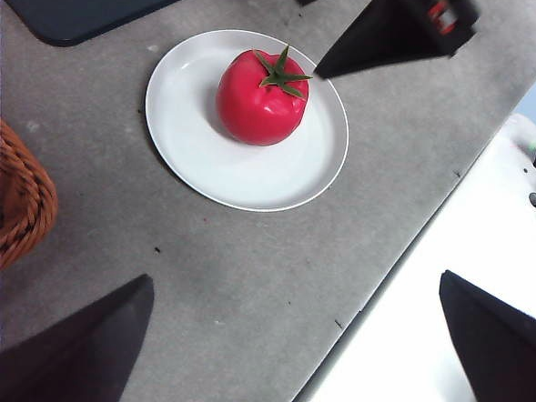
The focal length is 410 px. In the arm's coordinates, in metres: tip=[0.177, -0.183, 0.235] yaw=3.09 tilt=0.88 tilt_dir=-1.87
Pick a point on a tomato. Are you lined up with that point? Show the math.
Tomato: pixel (262, 99)
Going straight down, the gripper lands at: (216, 356)
Offset right in the picture: about 0.011 m
Offset up in the picture: about 0.182 m
Picture right, in the arm's axes = (cos(yaw), sin(yaw)) = (cos(3.09), sin(3.09)) = (-0.999, 0.052)
Picture up, in the arm's axes = (-sin(yaw), cos(yaw)) = (-0.052, -0.999)
Move = offset right * picture right + offset up * picture up = 0.011 * (-0.999, 0.052) + 0.182 * (-0.052, -0.999) = (-0.020, -0.181) m
New position = tip + move = (0.177, -0.183) + (-0.020, -0.181) = (0.157, -0.364) m
Distance to move = sqrt((-0.020)^2 + (-0.181)^2) = 0.182 m
Lined up (within 0.02 m)? 0.182 >= 0.02, so no
